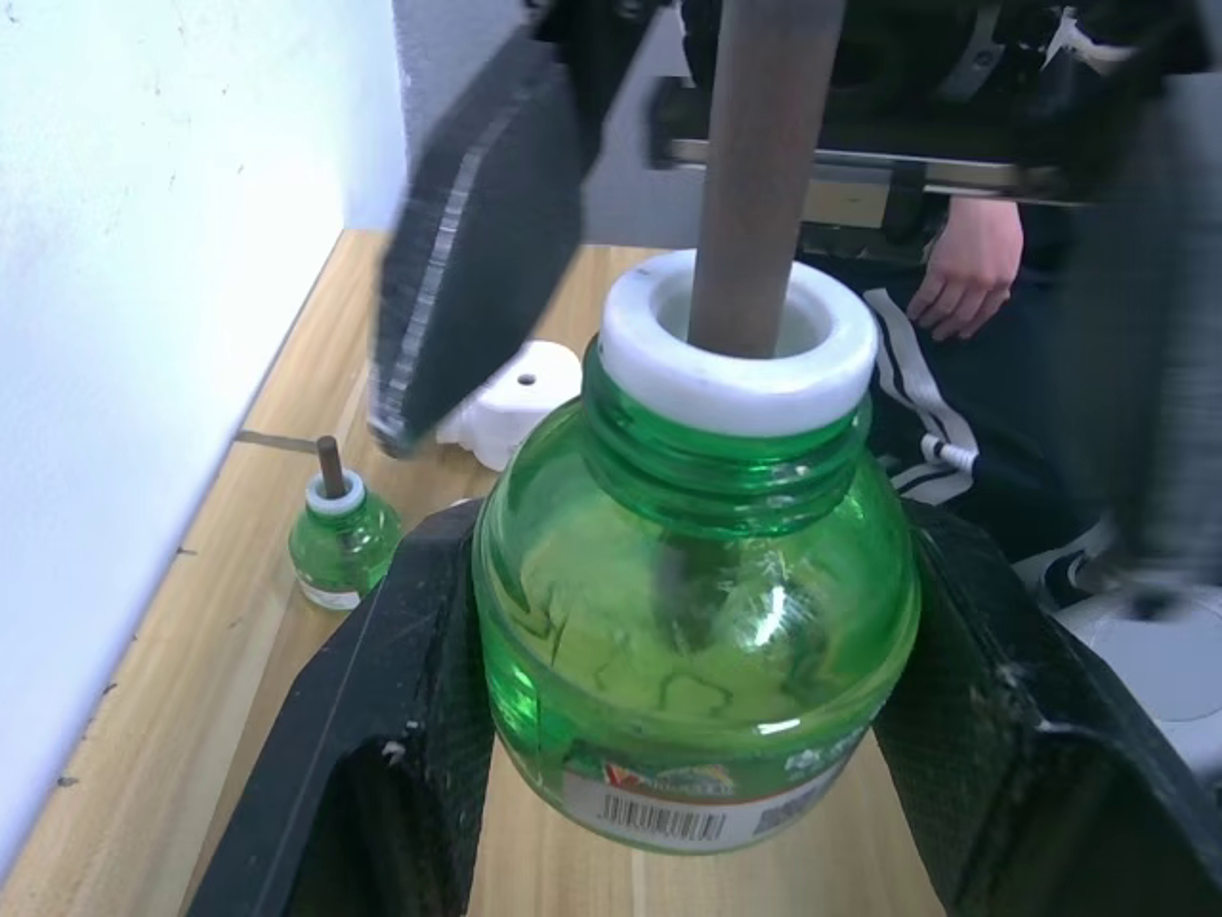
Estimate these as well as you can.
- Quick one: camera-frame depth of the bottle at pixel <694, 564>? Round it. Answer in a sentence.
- The bottle at pixel <694, 564> is at a depth of 6 cm.
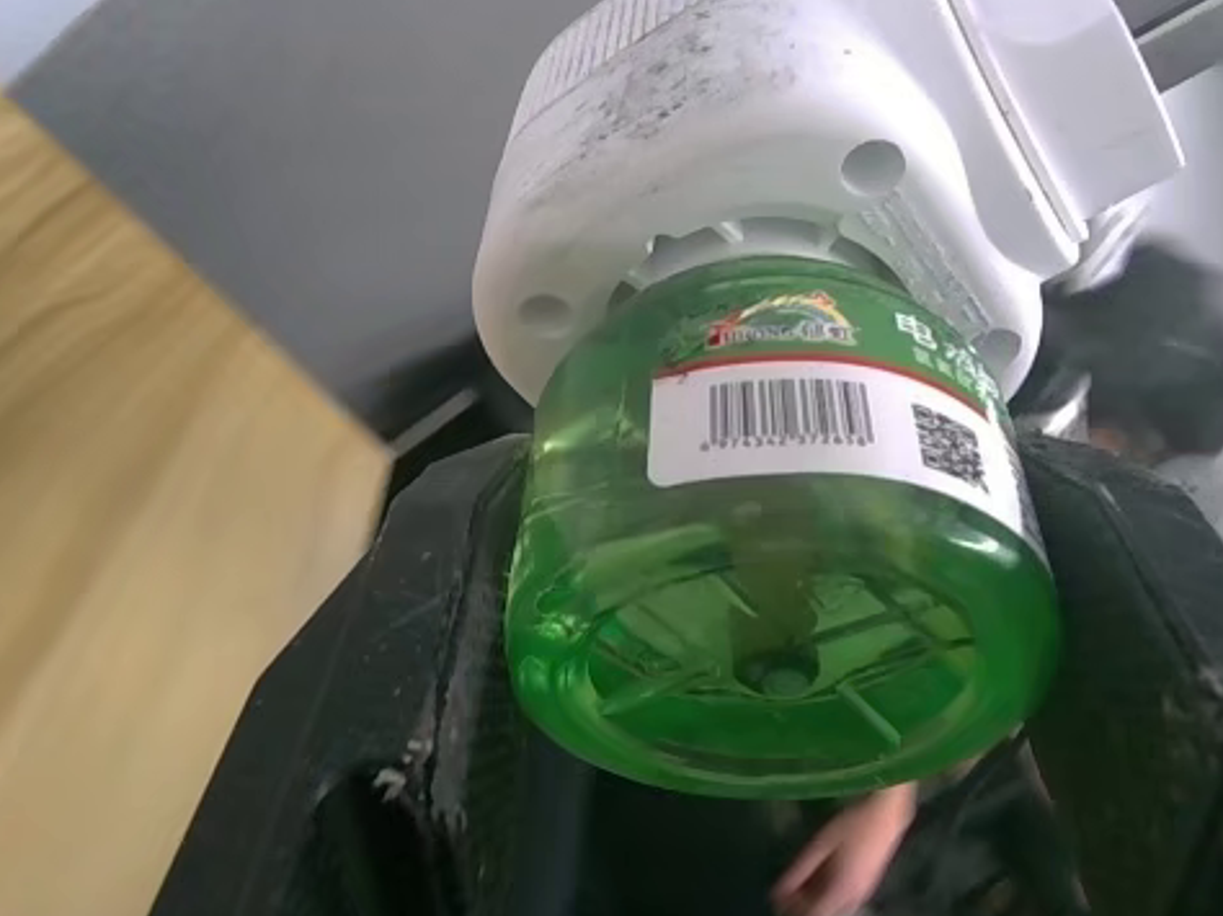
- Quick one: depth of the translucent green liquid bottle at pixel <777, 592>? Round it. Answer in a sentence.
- The translucent green liquid bottle at pixel <777, 592> is at a depth of 7 cm.
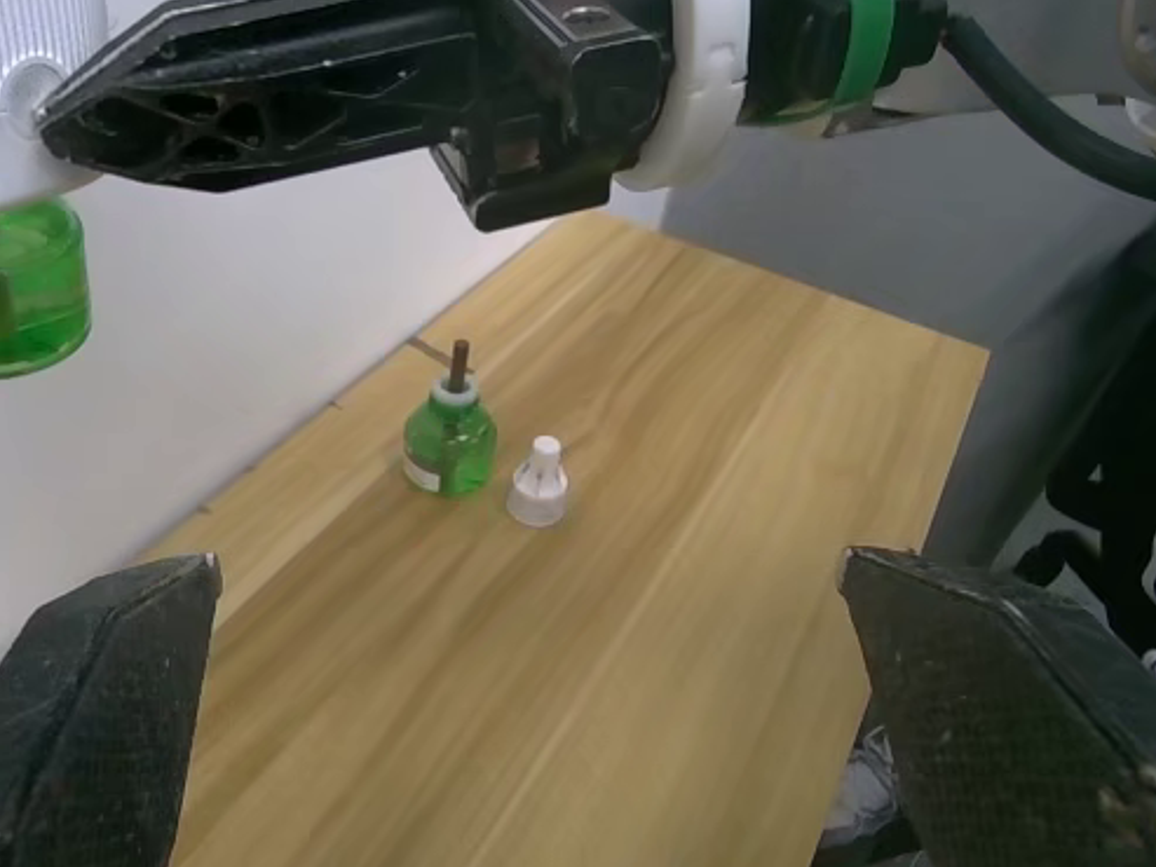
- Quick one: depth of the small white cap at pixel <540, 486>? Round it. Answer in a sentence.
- The small white cap at pixel <540, 486> is at a depth of 43 cm.
